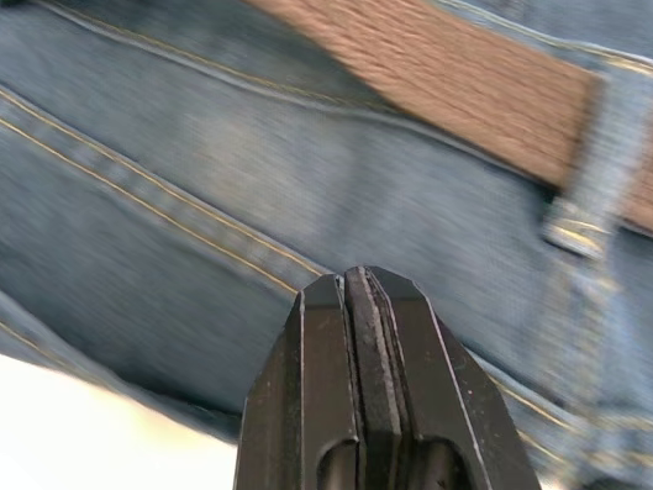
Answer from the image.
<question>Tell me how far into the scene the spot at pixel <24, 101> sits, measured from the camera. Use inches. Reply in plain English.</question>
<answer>The distance from the camera to the spot at pixel <24, 101> is 4.7 inches.</answer>
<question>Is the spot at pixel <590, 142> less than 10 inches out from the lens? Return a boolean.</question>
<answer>True</answer>
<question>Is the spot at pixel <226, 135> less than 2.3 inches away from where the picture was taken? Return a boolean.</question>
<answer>False</answer>
